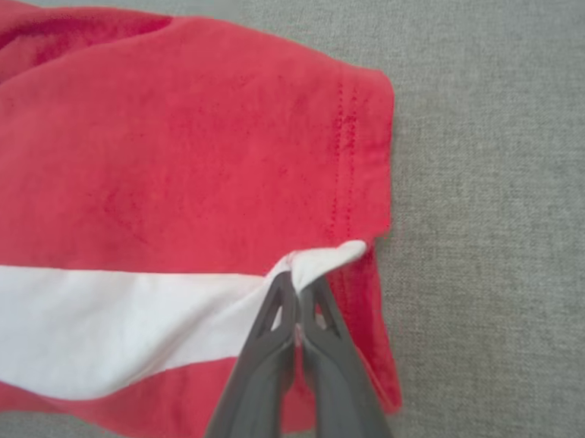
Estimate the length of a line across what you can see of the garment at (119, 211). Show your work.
Physical size: about 14.6 cm
Opposite edges: (97, 423), (141, 13)
Apparent size = sqrt((141 - 97)^2 + (423 - 13)^2) = 412 px
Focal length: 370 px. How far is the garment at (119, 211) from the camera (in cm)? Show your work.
Depth = focal length * physical size / apparent size = 370 * 14.6 / 412 = 13.1 cm
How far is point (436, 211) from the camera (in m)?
0.131
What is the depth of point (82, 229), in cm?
11.9
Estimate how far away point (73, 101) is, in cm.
12.7
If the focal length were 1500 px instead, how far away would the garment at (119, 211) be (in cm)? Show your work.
Depth = focal length * physical size / apparent size = 1500 * 14.6 / 412 = 53.2 cm
